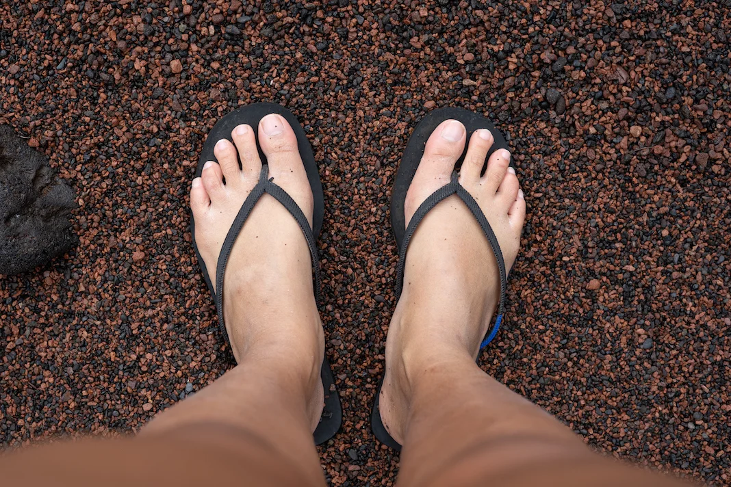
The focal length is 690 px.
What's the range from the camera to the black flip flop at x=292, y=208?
486 mm.
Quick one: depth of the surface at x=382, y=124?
490 mm.
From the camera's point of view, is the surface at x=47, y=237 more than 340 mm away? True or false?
True.
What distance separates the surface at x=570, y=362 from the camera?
497 mm.
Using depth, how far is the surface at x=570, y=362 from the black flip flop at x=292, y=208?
227 mm.
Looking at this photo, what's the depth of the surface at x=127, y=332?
496 mm.
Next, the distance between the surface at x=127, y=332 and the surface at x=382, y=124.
235 mm.
